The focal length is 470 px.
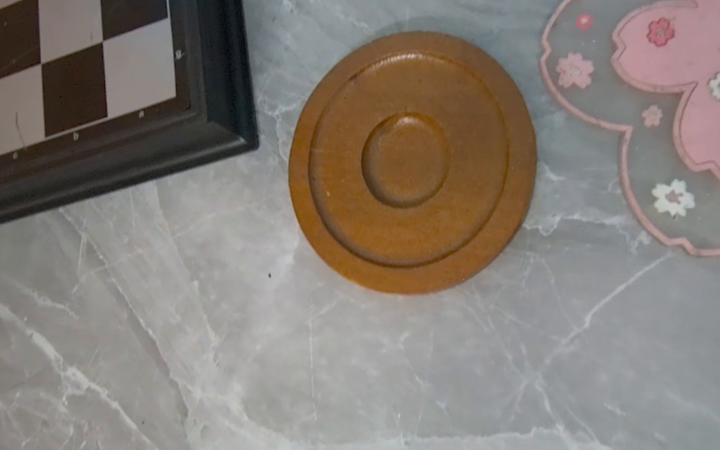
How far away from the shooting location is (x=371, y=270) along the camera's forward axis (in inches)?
7.90

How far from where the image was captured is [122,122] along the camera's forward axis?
221mm

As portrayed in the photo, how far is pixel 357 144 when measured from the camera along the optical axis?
0.699 feet

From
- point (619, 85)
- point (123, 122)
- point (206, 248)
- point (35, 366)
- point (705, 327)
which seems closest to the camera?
point (705, 327)

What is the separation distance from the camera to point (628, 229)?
0.18m

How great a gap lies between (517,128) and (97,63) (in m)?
0.19

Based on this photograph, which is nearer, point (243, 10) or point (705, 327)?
point (705, 327)

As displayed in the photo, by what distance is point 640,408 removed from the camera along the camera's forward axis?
165 millimetres

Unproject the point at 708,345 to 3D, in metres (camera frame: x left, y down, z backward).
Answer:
(-0.131, 0.042, -0.160)

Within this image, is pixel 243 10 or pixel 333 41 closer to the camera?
pixel 333 41

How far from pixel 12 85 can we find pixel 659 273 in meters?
0.30

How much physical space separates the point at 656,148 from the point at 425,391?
133 mm

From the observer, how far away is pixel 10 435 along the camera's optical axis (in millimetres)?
267

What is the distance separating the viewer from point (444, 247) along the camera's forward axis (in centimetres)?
19.2

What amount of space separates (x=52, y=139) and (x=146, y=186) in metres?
0.04

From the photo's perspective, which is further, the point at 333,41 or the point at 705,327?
the point at 333,41

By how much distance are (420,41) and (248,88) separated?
9.1 cm

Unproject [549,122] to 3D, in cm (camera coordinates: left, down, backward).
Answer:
(-8.2, -4.2, -19.3)

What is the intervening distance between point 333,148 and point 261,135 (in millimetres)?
45

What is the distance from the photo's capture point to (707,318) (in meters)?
0.16

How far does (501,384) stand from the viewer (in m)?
0.18

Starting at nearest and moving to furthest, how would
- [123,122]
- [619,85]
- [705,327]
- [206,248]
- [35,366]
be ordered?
[705,327] < [619,85] < [123,122] < [206,248] < [35,366]

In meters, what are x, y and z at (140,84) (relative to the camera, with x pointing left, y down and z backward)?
(0.095, -0.058, -0.221)
